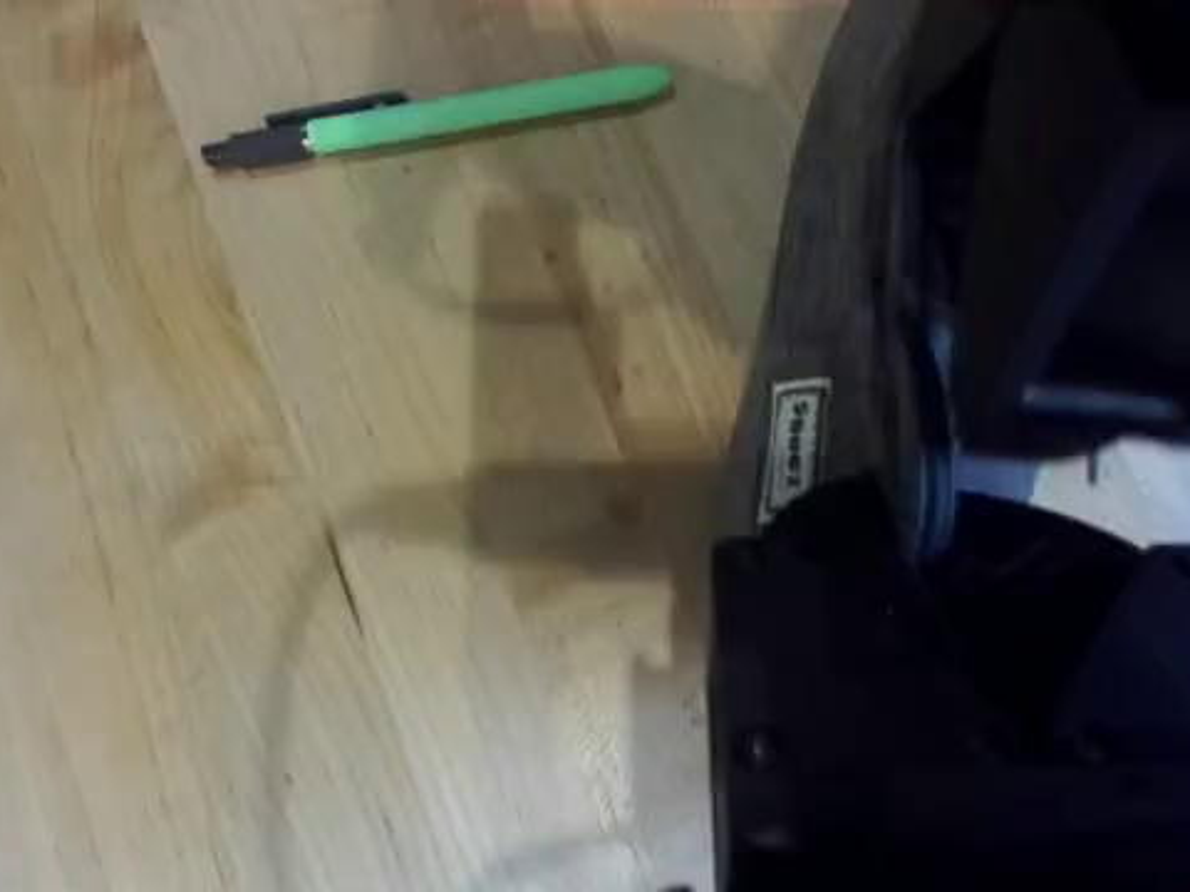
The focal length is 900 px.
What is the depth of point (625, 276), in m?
0.280
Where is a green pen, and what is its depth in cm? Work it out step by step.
Pixel: (368, 122)
Edge pixels: (201, 151), (668, 71)
Apparent span = sqrt((668 - 201)^2 + (151 - 71)^2) = 474 px
Physical span: about 14.8 cm
Distance = focal length * physical span / apparent span = 900 * 14.8 / 474 = 28.1 cm
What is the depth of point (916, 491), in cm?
17.2
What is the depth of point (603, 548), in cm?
26.9
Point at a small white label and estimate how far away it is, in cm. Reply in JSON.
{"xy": [792, 462], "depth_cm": 20.1}
